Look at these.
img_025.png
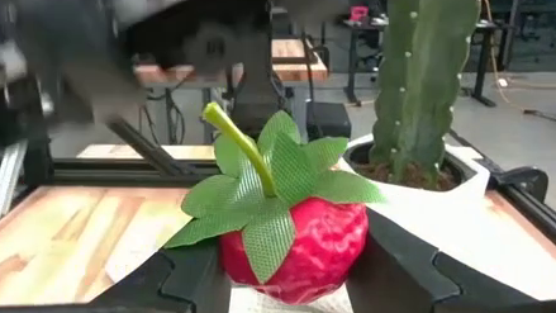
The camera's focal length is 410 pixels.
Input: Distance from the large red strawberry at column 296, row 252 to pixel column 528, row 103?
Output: 472.2 cm
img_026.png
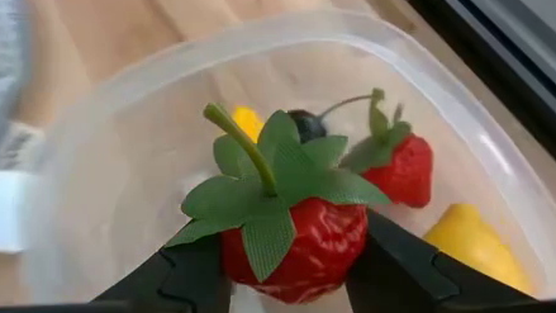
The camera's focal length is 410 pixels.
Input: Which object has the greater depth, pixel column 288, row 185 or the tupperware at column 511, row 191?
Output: The tupperware at column 511, row 191
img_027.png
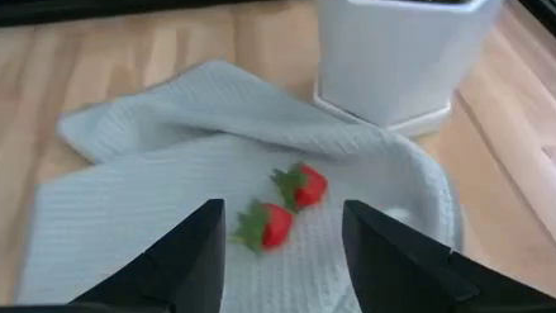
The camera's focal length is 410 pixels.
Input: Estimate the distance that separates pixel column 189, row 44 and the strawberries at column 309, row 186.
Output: 26.0 cm
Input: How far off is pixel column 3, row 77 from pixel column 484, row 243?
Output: 50.6 cm
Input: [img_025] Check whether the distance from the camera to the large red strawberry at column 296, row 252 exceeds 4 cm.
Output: Yes
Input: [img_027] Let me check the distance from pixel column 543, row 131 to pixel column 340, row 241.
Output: 22.3 cm
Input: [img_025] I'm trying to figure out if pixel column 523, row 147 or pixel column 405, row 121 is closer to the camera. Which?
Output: Pixel column 405, row 121
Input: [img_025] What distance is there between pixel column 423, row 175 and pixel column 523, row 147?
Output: 320.1 cm
